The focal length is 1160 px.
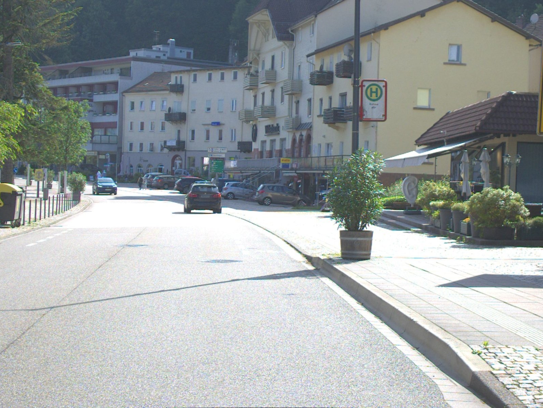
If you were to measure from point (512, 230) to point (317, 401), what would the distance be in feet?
68.6

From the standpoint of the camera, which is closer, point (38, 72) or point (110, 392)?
point (110, 392)

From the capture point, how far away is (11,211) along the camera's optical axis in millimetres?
38449

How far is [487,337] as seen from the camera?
10.3 metres

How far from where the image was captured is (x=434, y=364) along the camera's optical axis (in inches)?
388

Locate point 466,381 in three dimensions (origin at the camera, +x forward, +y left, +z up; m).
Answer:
(9.02, -1.51, -1.36)

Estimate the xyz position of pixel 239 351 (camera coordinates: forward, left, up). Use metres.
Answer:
(10.65, 0.29, -1.34)

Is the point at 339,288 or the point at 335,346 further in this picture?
the point at 339,288

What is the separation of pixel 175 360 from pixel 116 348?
981mm

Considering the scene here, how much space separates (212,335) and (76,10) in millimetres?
64663

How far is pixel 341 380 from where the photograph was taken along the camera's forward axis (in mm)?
9028

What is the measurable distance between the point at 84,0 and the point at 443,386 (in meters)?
70.0

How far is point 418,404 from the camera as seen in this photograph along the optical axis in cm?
801

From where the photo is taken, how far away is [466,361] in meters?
9.23

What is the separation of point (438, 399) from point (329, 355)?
7.21ft

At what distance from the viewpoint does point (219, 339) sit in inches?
448

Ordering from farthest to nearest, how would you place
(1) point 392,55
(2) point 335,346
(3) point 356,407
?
(1) point 392,55 → (2) point 335,346 → (3) point 356,407

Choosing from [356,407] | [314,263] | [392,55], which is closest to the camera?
[356,407]

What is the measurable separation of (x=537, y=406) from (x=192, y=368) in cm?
307

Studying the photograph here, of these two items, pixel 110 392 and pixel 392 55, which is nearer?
pixel 110 392

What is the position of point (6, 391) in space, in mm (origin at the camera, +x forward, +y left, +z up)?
(8570, 1954, -1371)

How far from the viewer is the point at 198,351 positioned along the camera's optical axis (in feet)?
34.8

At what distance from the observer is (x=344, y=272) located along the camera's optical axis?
1857cm
